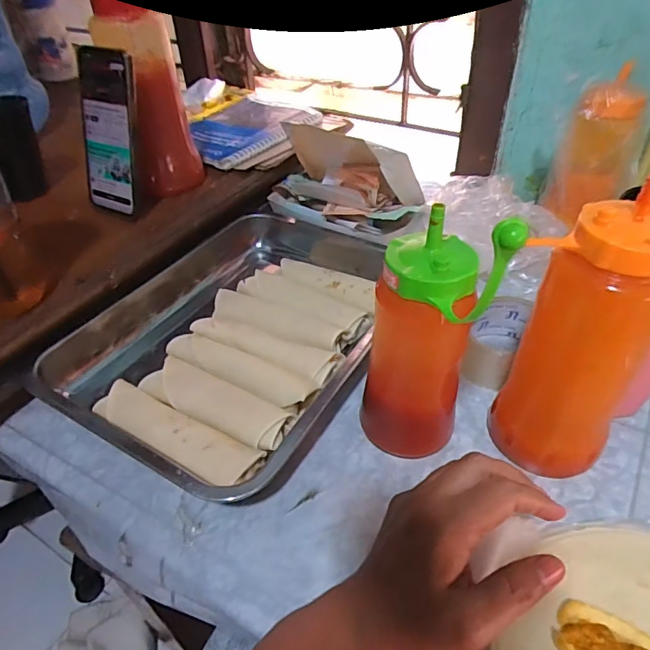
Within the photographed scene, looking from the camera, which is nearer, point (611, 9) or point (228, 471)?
point (228, 471)

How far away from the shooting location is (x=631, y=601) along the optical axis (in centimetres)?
30.2

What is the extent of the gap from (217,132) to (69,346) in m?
0.37

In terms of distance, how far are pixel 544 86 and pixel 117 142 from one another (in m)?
0.51

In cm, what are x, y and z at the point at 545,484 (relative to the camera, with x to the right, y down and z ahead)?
(17.3, 12.5, 38.1)

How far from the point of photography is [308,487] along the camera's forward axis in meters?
0.38

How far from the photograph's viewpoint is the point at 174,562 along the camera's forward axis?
0.34 m

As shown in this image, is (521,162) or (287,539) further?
(521,162)

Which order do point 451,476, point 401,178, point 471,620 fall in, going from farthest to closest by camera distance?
1. point 401,178
2. point 451,476
3. point 471,620

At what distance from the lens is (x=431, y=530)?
0.834ft

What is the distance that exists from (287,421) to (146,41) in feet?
1.34

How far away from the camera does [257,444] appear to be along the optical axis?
38.1 centimetres

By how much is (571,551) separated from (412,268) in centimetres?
22.1

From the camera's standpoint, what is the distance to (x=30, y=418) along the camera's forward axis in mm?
440

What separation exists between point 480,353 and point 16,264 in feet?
1.39

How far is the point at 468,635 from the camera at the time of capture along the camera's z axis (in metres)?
0.23

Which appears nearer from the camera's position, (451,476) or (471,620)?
(471,620)

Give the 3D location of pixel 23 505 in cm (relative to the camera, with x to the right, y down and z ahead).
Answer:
(-73.6, 44.0, 118.0)

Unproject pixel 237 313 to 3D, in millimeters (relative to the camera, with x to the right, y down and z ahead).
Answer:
(-87, -11, 484)

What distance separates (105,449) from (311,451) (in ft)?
0.57

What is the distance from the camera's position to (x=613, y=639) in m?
0.27

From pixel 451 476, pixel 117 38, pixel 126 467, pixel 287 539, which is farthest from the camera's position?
pixel 117 38

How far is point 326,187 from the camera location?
62.9cm
